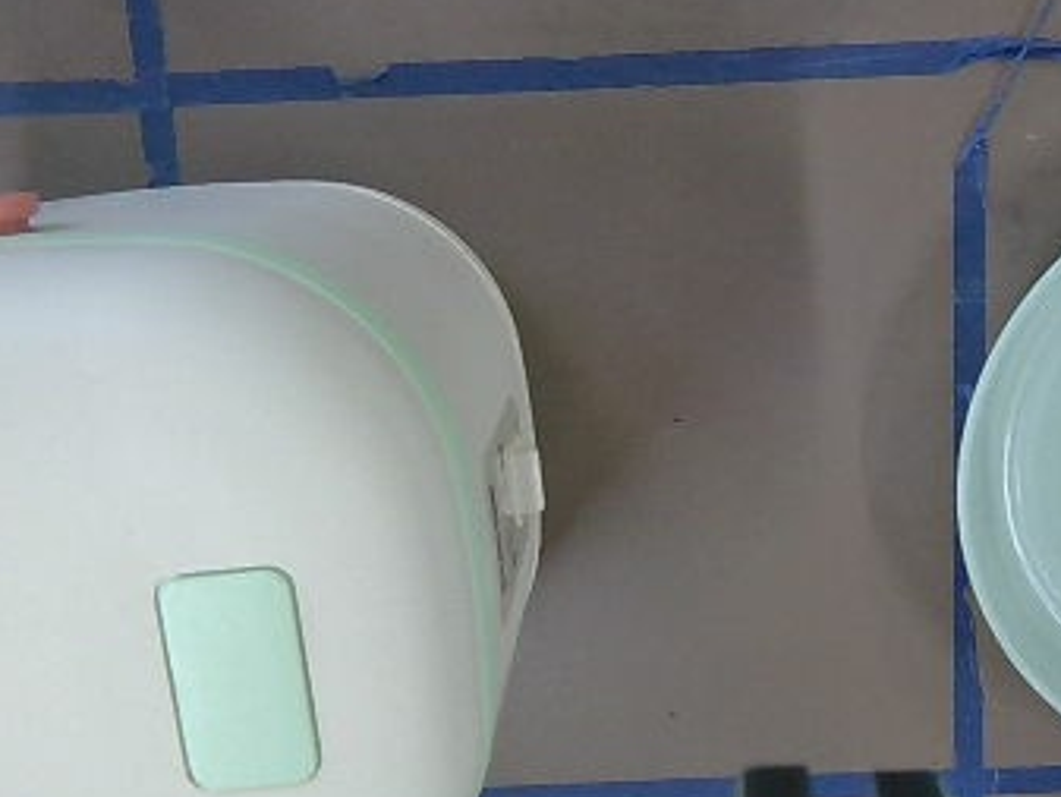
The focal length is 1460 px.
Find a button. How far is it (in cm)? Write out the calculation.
Pixel: (231, 619)
Opposite edges: (174, 690), (307, 669)
Size in the image = √((307 - 174)² + (690 - 669)²) = 135 px
Physical size ≈ 2.6 cm
Depth = focal length × physical size / size in the image = 1460 × 2.6 / 135 = 28.1 cm
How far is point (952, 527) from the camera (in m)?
0.467
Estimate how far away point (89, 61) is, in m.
0.432
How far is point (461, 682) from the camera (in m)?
0.299
